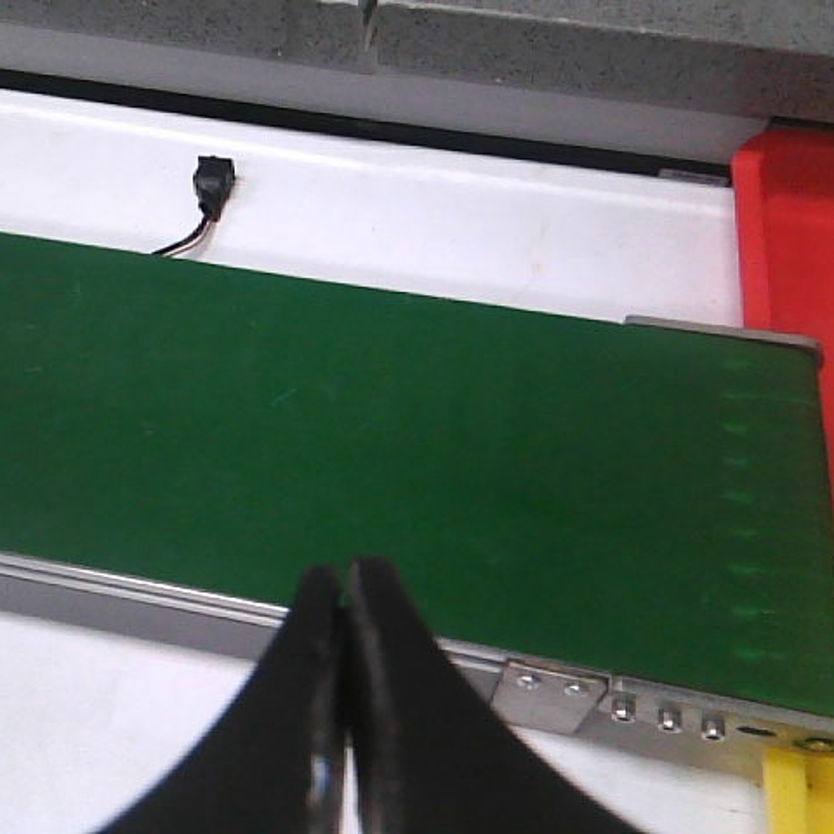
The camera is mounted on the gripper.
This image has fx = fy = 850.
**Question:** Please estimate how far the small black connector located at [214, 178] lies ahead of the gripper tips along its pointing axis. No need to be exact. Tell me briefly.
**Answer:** I'd say 16 inches.

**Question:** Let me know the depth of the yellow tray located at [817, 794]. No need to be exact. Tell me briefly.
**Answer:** 13 inches from the camera.

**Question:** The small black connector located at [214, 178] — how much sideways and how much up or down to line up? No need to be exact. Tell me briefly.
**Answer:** About 3 inches left and 1 inch up.

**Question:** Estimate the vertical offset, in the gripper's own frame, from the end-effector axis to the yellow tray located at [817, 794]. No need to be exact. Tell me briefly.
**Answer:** Move the gripper 7 inches down.

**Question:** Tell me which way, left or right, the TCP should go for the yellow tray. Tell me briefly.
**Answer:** I'm going with right.

